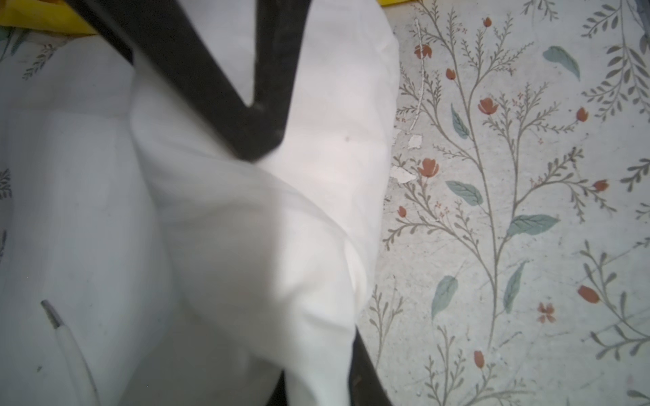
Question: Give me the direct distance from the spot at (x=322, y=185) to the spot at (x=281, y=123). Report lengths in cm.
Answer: Approx. 2.6 cm

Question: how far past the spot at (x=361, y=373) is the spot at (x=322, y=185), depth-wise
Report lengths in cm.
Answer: Approx. 2.3 cm

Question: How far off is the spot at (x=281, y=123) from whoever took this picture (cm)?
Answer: Approx. 7.3 cm

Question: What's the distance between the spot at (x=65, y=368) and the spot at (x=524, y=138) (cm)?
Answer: Approx. 31.3 cm

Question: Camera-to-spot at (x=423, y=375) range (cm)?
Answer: Approx. 12.7 cm

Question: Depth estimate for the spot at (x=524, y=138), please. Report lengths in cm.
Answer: Approx. 14.7 cm

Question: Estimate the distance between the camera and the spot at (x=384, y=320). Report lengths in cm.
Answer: Approx. 13.4 cm

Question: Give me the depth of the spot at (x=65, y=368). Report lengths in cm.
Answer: Approx. 13.5 cm

